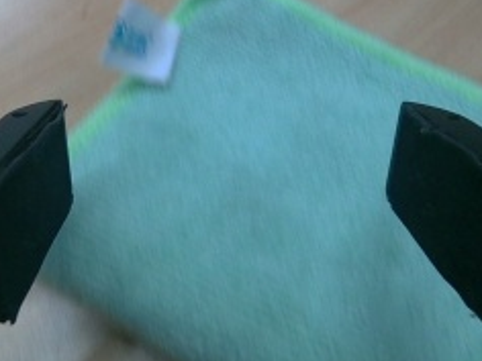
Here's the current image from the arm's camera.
[request] width of the small white tag (inches)? Leave out the unit.
[reply] 1.0
[request] Find the real distance, not the image one, between the small white tag at (139, 47) and the green towel at (235, 247). (in inches) Leave out the unit.
[reply] 3.2
[request] Estimate the distance between the camera and the small white tag. (in inches) Leave out the unit.
[reply] 6.5
[request] From the camera, how far is the green towel (inches)? Leave out the unit.
[reply] 5.2
